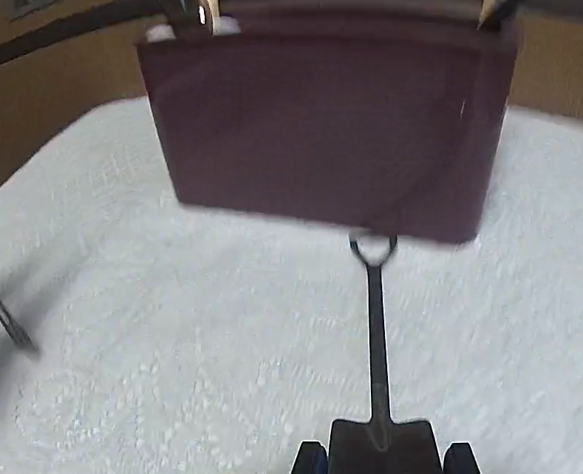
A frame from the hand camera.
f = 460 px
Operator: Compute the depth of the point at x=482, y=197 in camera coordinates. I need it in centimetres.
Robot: 20.2 centimetres.
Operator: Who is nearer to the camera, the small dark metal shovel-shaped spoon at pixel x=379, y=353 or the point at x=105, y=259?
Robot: The small dark metal shovel-shaped spoon at pixel x=379, y=353.
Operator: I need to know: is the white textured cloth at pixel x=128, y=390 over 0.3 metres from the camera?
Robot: No.
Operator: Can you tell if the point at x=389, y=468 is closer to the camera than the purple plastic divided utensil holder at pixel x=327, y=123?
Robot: Yes.
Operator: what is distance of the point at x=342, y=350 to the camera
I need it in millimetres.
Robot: 173 millimetres.
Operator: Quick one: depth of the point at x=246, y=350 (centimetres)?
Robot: 17.9 centimetres.
